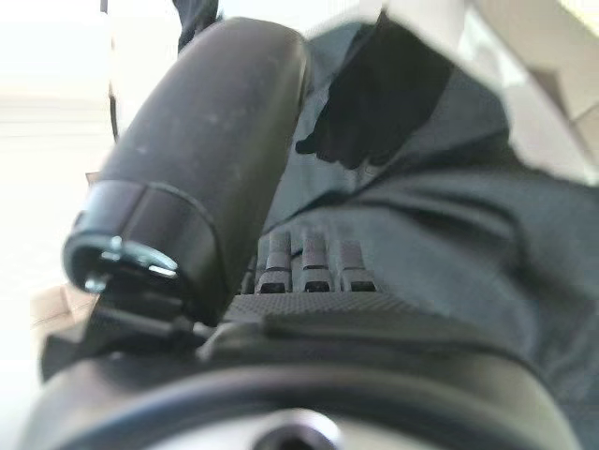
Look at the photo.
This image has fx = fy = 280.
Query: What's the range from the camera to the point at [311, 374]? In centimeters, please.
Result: 5.0 centimeters
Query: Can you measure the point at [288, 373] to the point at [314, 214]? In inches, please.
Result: 9.4 inches
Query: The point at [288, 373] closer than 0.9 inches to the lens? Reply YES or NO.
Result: NO
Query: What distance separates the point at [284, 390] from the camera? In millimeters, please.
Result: 48 millimeters
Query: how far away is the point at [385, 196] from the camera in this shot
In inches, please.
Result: 10.3 inches
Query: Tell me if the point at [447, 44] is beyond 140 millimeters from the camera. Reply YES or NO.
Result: YES
